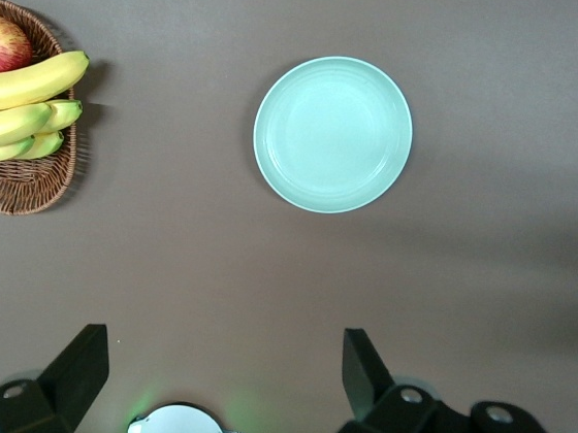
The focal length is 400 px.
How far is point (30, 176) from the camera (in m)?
0.569
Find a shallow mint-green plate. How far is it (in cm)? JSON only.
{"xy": [333, 128], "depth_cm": 52.4}
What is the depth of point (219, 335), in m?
0.630
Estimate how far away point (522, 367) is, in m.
0.612
